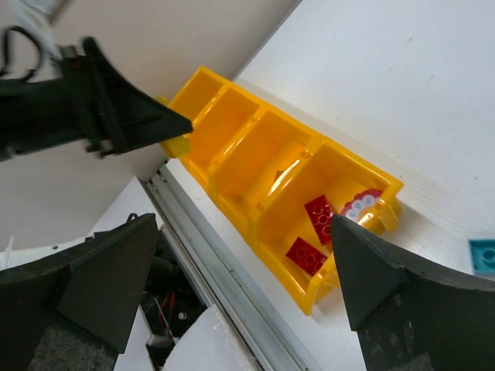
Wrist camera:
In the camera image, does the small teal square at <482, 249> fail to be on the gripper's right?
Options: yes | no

no

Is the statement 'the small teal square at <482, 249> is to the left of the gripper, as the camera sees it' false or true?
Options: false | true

false

